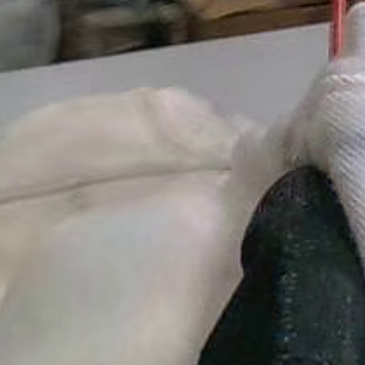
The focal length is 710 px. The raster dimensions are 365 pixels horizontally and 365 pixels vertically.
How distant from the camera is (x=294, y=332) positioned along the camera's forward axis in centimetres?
6.0

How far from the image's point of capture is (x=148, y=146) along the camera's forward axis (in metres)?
0.398

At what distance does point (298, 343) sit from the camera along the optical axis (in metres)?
0.059

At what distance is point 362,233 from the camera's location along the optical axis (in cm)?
6.7

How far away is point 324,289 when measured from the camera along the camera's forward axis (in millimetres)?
63

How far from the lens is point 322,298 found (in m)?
0.062

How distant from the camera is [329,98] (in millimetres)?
76

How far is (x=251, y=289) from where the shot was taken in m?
0.067

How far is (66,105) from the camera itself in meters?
0.449
